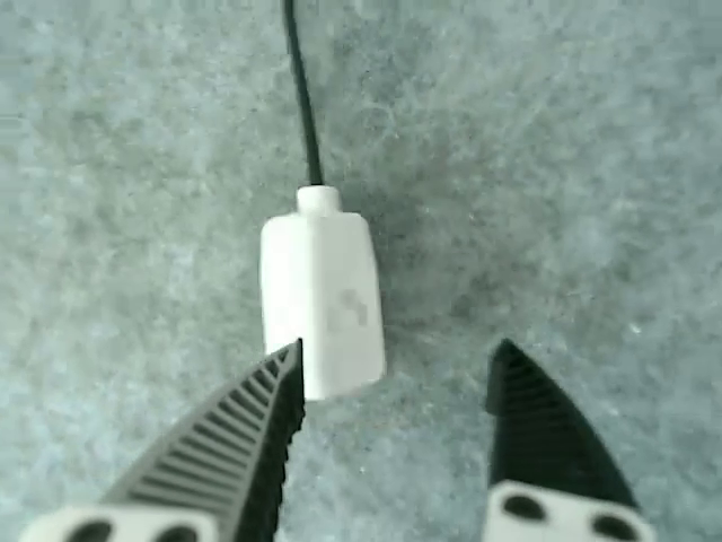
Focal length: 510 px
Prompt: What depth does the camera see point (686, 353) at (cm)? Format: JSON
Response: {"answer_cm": 14.0}

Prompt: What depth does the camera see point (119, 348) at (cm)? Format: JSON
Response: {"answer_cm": 17.3}

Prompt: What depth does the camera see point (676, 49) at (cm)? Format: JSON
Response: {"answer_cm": 13.6}

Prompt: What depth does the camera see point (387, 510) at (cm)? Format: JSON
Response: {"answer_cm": 15.7}

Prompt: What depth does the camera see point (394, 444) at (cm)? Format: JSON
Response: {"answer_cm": 15.6}

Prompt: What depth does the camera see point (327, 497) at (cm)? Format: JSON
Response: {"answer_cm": 16.1}

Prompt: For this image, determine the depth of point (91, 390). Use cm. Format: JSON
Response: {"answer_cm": 17.6}

